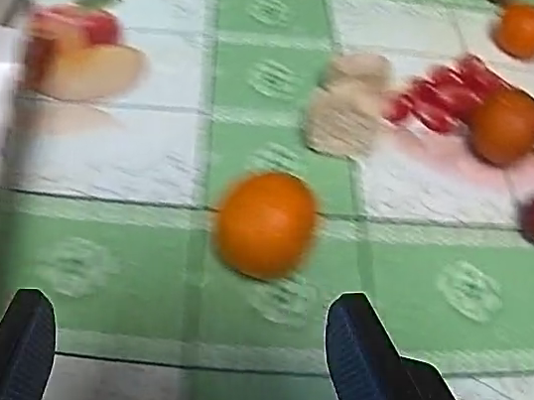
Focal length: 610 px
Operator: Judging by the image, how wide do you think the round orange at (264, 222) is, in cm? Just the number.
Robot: 3.0
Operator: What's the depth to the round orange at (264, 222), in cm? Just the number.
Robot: 17.9
